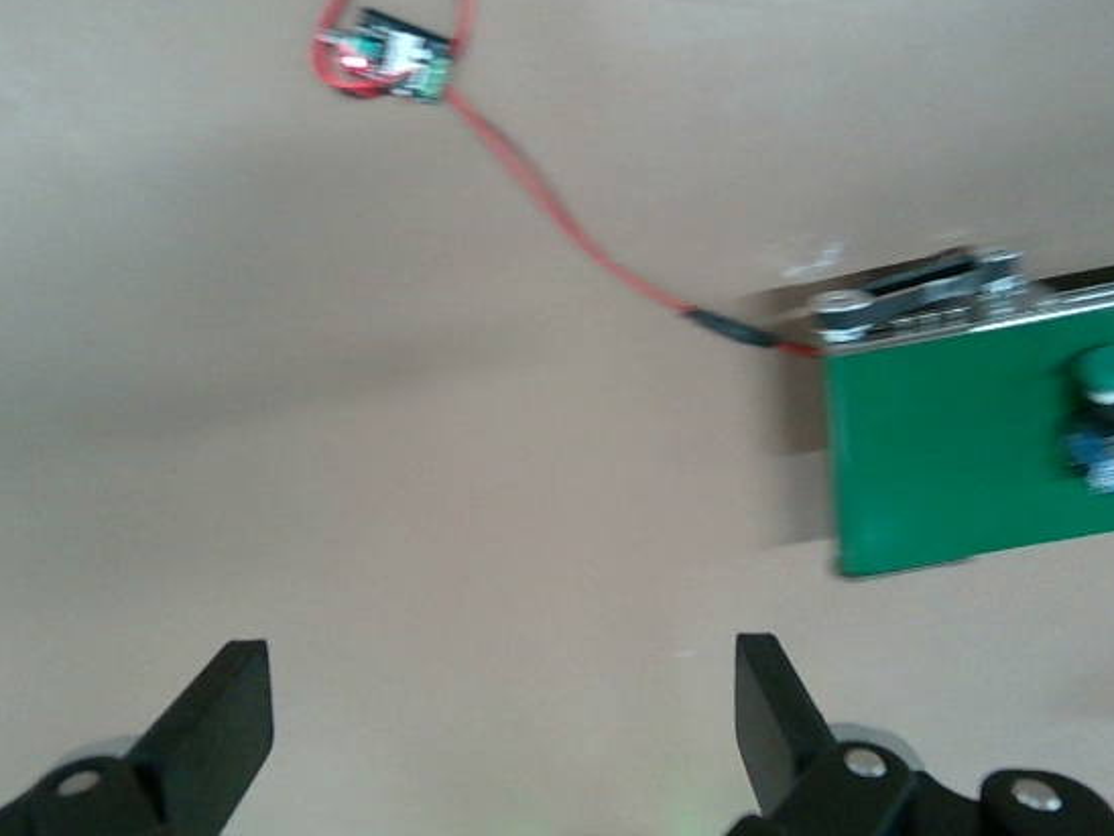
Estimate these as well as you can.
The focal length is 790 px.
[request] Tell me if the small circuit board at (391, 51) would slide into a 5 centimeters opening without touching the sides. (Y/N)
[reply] Y
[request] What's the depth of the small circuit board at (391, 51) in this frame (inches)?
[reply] 16.1 inches
